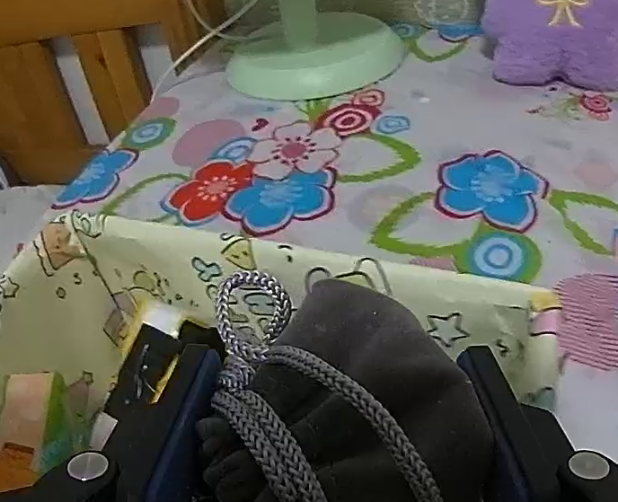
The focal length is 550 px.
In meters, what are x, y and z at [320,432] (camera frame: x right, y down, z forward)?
(0.002, 0.031, 0.090)

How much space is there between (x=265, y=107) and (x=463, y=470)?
0.42m

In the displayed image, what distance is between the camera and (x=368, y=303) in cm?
11.0

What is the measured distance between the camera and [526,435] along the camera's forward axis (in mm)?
85

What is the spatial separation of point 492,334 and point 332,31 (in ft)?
1.39

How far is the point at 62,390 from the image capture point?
7.22 inches

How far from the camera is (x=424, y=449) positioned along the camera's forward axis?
87mm

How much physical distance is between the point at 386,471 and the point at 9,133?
0.95 meters

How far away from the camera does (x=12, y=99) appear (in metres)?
0.79

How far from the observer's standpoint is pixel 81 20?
64.8 cm

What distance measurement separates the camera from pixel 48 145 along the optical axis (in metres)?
0.84

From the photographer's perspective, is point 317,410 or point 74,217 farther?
point 74,217

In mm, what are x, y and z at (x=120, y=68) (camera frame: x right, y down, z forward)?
(-258, -243, 691)

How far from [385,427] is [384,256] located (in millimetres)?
228

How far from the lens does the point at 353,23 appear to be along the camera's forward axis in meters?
0.52

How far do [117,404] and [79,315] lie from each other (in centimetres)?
7.6

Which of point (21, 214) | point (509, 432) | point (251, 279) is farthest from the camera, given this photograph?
point (21, 214)

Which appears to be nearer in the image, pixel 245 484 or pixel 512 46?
pixel 245 484

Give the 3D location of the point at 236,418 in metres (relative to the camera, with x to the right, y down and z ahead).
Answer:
(-0.013, 0.029, 0.094)

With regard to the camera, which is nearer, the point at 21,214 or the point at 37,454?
the point at 37,454

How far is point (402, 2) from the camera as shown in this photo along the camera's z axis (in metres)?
0.56

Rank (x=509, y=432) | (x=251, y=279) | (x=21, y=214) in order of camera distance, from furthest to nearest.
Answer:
(x=21, y=214) → (x=251, y=279) → (x=509, y=432)

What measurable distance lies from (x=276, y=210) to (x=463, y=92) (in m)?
0.20
